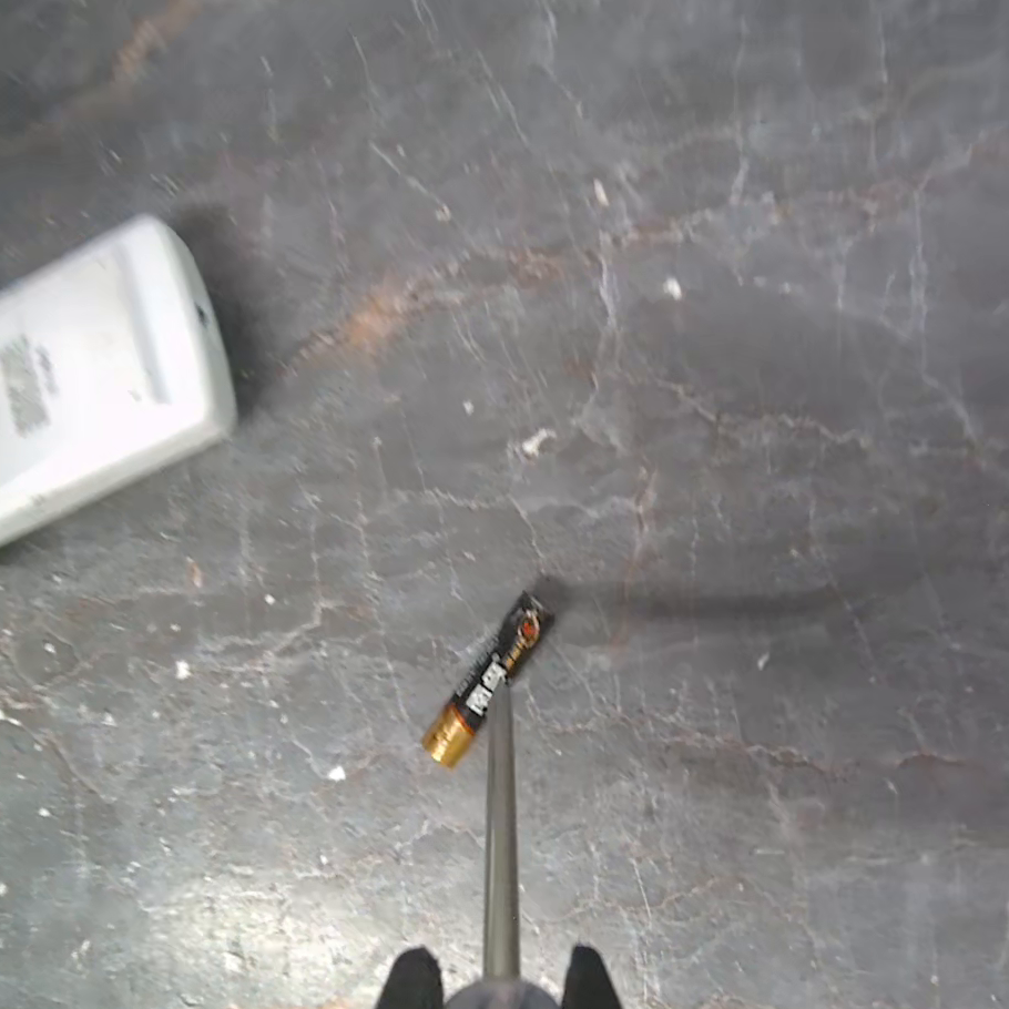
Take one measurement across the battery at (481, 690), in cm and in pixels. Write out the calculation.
Actual size ≈ 4.4 cm
Opposite edges: (435, 758), (542, 602)
Apparent size = sqrt((542 - 435)^2 + (758 - 602)^2) = 189 px
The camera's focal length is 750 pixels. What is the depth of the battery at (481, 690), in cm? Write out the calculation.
Depth = focal length * actual size / apparent size = 750 * 4.4 / 189 = 17.5 cm
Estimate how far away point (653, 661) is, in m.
0.177
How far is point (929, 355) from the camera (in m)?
0.167
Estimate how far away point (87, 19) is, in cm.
22.6
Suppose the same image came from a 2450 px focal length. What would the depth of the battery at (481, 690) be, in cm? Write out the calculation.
Depth = focal length * actual size / apparent size = 2450 * 4.4 / 189 = 57.0 cm
